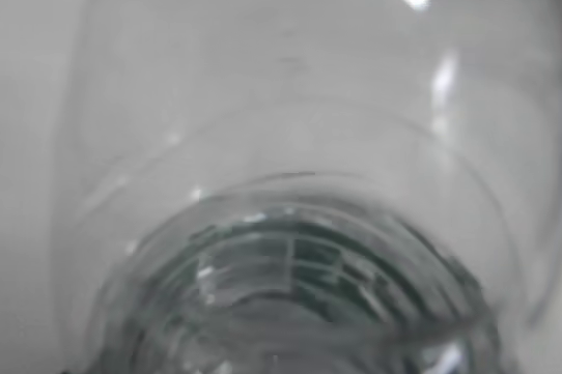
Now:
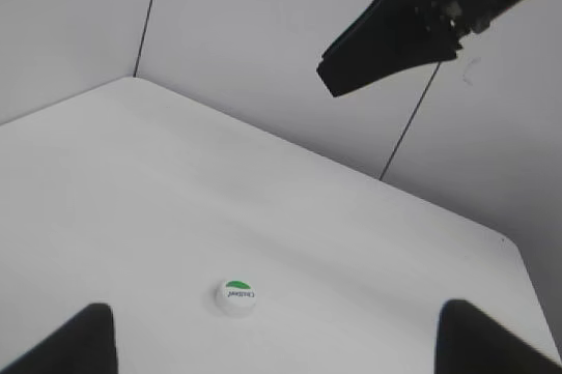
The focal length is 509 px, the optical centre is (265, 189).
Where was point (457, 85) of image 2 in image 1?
out of view
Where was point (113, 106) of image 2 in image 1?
out of view
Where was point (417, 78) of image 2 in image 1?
out of view
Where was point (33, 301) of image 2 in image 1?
[40, 127]
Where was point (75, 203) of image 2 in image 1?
[69, 32]
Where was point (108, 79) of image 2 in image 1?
out of view
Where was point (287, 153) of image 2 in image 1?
out of view
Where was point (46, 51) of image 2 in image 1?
out of view
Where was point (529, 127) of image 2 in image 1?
out of view
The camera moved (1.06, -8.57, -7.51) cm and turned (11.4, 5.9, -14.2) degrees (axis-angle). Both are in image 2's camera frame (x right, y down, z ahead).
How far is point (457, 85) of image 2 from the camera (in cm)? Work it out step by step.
Same point in image 1: out of view, so can't triangulate
Depth by eye ≈ 66.6 cm
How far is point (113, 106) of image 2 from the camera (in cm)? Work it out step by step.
Same point in image 1: out of view, so can't triangulate
Depth by eye ≈ 62.0 cm
